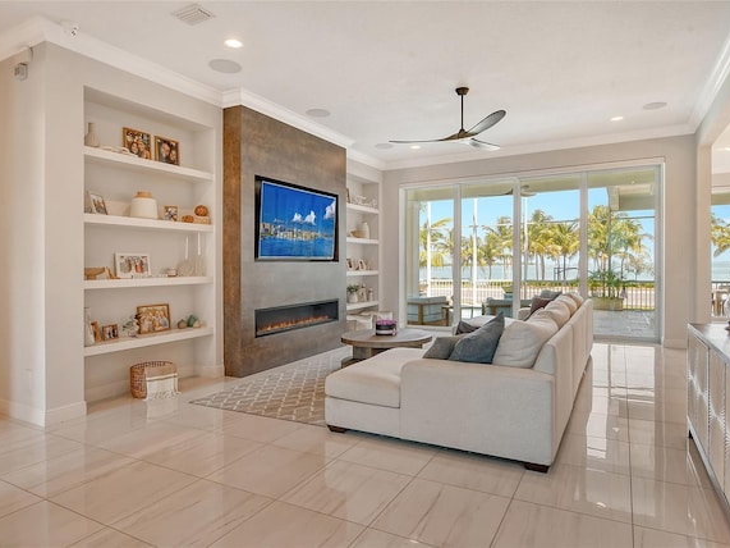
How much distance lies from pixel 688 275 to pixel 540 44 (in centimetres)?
426

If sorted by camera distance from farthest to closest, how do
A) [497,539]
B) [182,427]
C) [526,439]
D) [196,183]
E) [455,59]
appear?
[196,183] > [455,59] > [182,427] > [526,439] > [497,539]

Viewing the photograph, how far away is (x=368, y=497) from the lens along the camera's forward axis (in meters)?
2.39

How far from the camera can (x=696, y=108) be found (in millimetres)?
5416

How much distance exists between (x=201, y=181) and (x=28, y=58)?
1.79 meters

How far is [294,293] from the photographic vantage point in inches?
228

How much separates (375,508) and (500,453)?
0.87 m

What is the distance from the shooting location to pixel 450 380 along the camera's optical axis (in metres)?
2.84

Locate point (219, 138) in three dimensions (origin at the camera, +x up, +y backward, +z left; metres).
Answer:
(1.45, -5.06, 1.56)

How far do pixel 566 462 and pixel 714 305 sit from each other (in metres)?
8.72

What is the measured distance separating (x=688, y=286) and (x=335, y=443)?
5655 millimetres

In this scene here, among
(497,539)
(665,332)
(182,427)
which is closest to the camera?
(497,539)

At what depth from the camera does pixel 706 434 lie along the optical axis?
250 cm

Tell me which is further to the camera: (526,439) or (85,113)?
(85,113)

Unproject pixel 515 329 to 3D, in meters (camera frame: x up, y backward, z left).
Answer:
(-0.34, -2.85, -0.93)

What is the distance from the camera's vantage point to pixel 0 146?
12.8 feet

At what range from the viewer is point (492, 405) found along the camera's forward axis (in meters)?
2.72

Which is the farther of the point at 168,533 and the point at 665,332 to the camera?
the point at 665,332

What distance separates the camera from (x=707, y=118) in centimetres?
525

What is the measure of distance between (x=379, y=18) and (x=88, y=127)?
105 inches

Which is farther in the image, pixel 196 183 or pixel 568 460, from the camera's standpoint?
pixel 196 183

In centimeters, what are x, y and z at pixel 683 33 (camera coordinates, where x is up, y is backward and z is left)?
(193, -369, -257)

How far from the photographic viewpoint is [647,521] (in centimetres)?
211
